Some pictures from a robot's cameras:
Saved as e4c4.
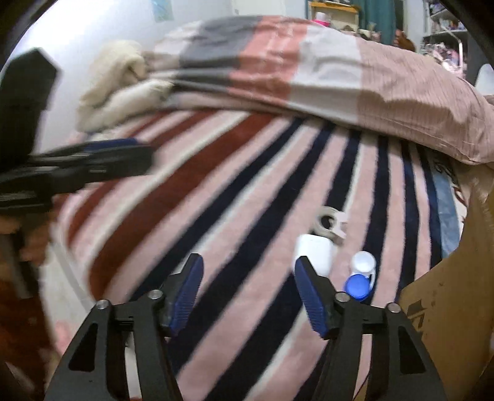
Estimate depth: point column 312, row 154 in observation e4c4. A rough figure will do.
About 322mm.
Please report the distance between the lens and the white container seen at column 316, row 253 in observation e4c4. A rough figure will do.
About 175mm.
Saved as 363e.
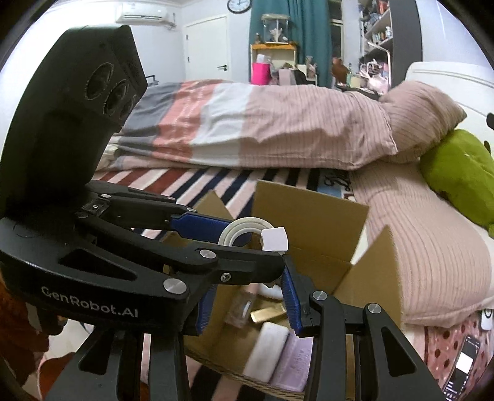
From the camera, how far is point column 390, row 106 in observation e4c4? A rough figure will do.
About 265mm.
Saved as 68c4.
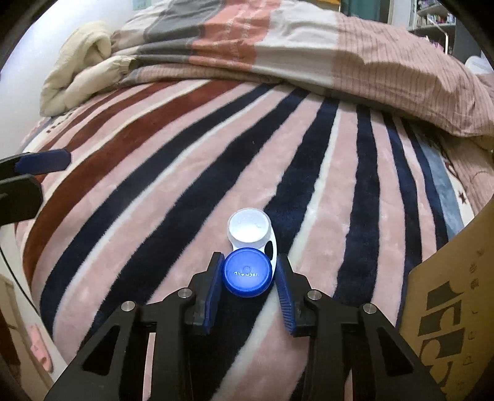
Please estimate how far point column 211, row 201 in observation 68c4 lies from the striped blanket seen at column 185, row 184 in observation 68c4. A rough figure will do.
About 32mm.
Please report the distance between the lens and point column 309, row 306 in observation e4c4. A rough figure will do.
About 83mm.
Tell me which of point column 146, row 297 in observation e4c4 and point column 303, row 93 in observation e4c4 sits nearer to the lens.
Point column 146, row 297 in observation e4c4.
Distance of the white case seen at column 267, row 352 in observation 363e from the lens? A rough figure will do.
About 186mm.
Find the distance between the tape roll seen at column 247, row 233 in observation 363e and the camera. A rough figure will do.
About 130mm.
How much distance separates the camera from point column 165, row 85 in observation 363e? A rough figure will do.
About 616mm.
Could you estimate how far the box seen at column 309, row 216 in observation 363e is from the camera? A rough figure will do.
About 197mm.
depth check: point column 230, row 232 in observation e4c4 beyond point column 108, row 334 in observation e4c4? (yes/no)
Yes.
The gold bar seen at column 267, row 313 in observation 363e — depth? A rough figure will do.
About 225mm.
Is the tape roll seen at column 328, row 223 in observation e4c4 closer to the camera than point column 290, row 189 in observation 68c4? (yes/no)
No.
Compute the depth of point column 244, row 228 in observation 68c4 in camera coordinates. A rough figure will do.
About 126mm.
